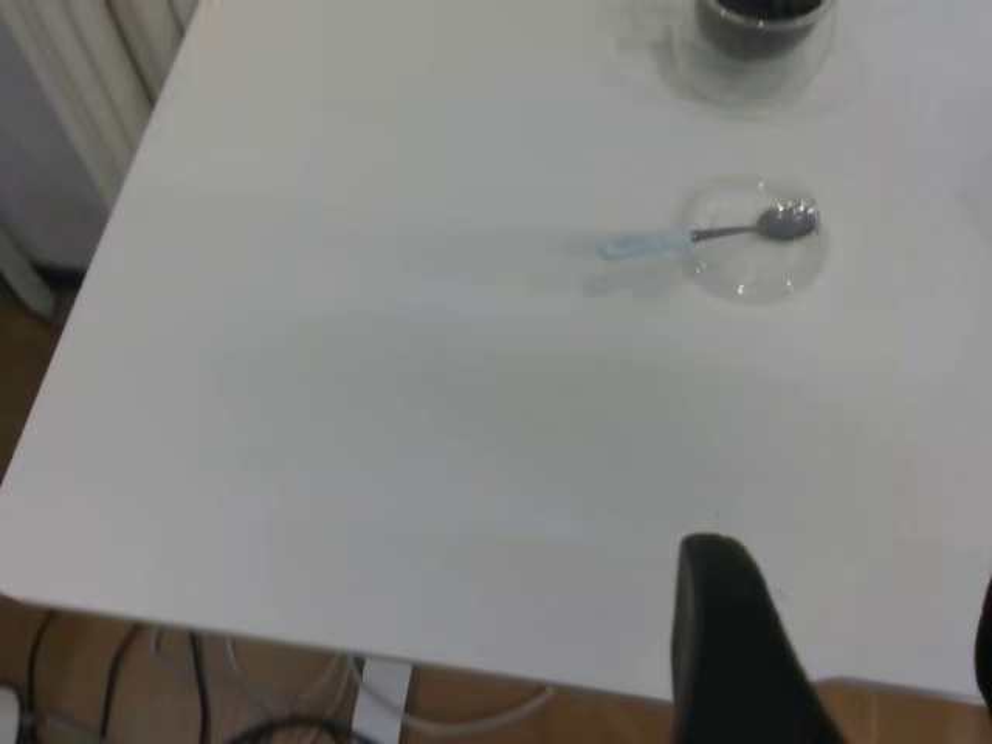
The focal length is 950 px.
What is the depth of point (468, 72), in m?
0.632
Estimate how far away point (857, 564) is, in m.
0.490
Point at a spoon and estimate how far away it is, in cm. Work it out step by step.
Pixel: (791, 220)
Endpoints: (609, 260), (817, 214)
Apparent size = √((817 − 609)² + (260 − 214)²) = 213 px
Physical size ≈ 12.9 cm
Distance from the camera = focal length × physical size / apparent size = 950 × 12.9 / 213 = 57.5 cm
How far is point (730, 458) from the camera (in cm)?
51.5
